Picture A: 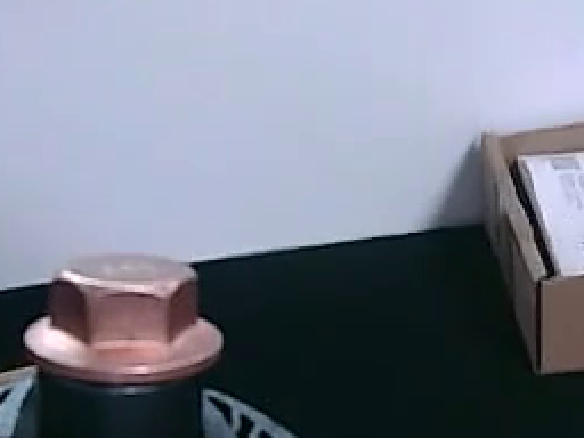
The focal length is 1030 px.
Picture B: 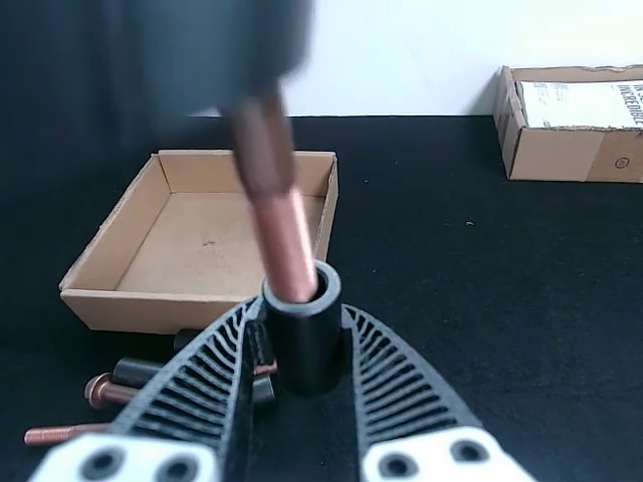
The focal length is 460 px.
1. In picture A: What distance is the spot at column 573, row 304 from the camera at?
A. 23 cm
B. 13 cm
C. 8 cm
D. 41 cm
D. 41 cm
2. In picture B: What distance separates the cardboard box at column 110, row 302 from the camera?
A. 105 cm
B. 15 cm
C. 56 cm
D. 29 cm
D. 29 cm
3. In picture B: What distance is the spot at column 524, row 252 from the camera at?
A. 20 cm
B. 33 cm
B. 33 cm
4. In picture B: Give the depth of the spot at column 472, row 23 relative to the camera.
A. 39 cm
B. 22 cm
A. 39 cm
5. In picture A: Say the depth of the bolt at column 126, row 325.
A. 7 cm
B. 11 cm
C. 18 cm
B. 11 cm
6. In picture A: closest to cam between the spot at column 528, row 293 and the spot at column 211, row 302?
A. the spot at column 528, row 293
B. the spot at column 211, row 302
A. the spot at column 528, row 293
